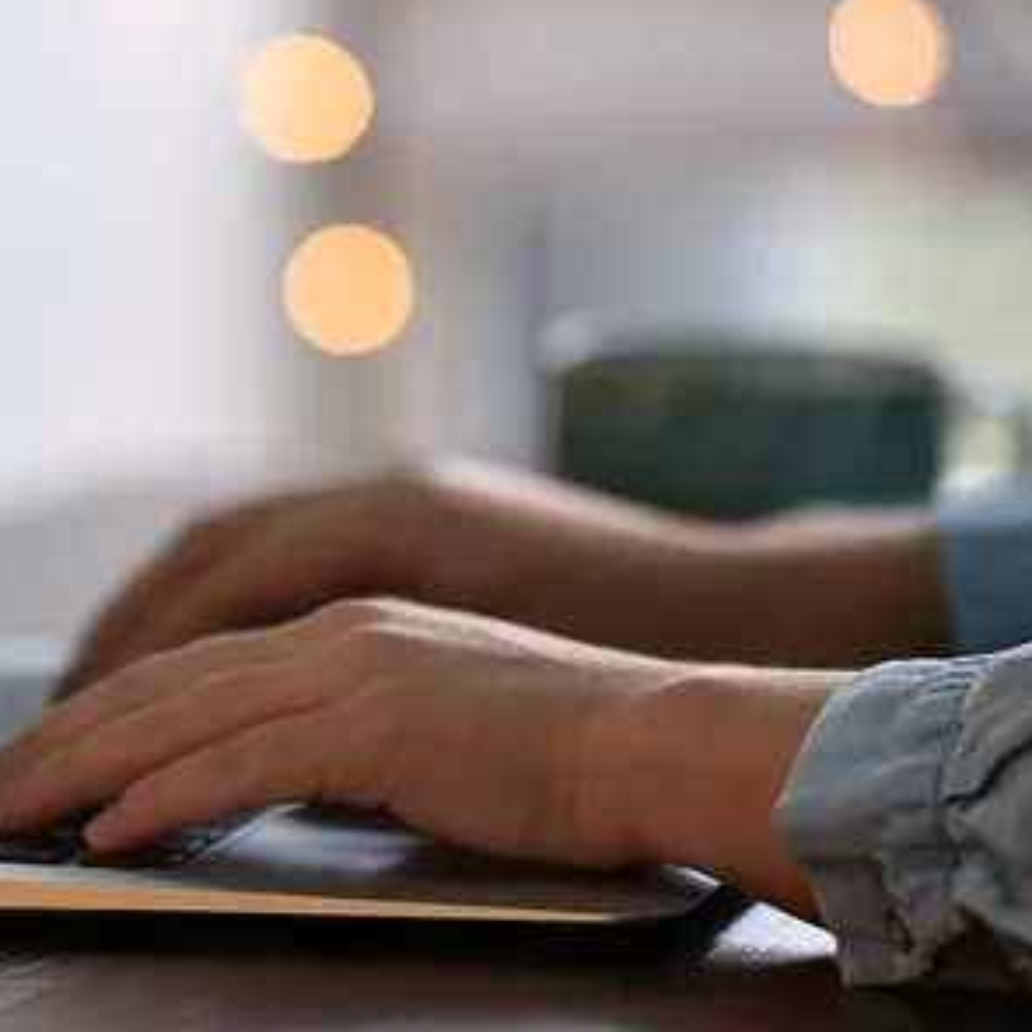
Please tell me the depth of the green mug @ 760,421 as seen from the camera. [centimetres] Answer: Depth: 117.4 centimetres.
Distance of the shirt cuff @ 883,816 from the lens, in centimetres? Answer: It's 85.0 centimetres away.
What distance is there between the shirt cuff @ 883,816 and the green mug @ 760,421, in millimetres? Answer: The distance is about 330 millimetres.
